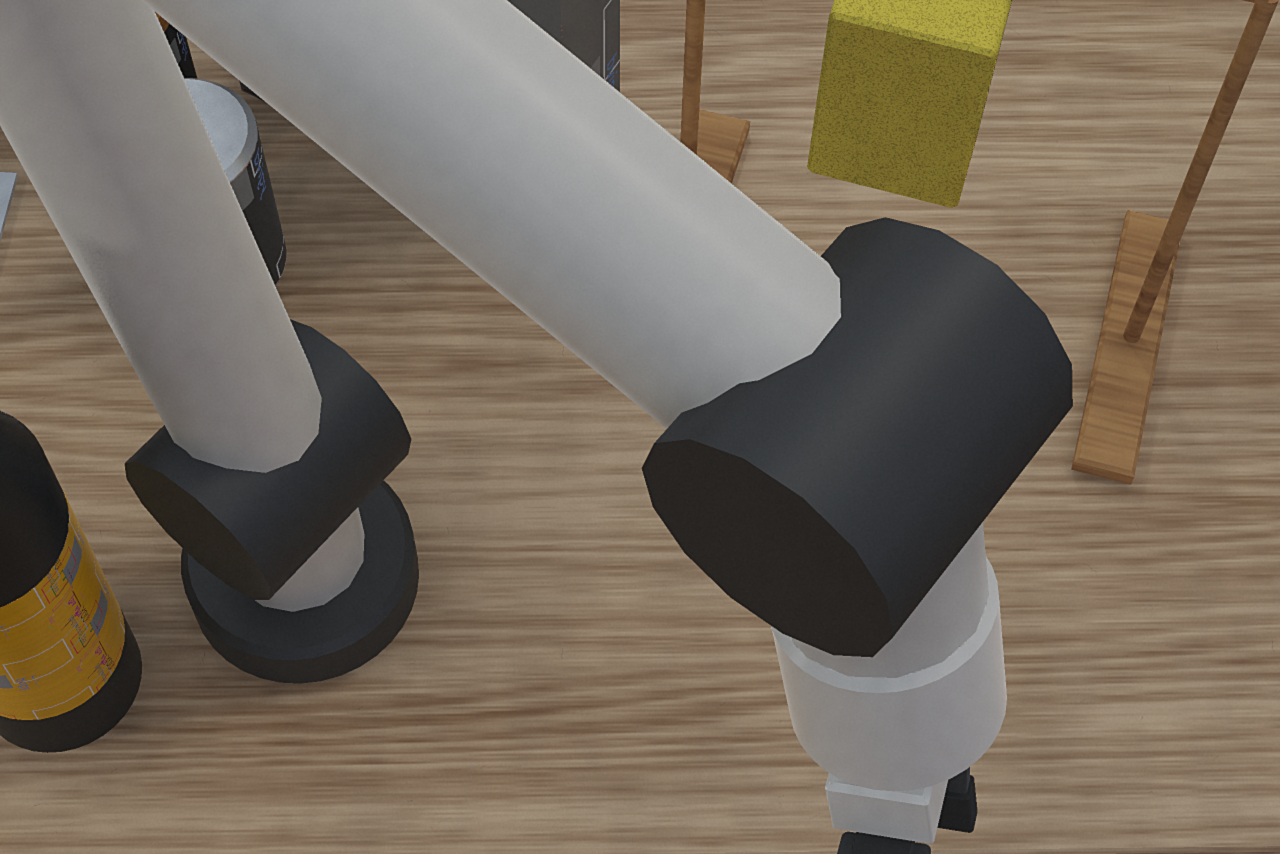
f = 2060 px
Comparing the surface at (x=862, y=468) with the surface at (x=195, y=125), the nearer to the camera is the surface at (x=862, y=468).
Comparing the surface at (x=612, y=834) with the surface at (x=219, y=164), the nearer to the camera is the surface at (x=219, y=164).
Comparing the surface at (x=113, y=625) with the surface at (x=747, y=463), the nearer to the camera is the surface at (x=747, y=463).
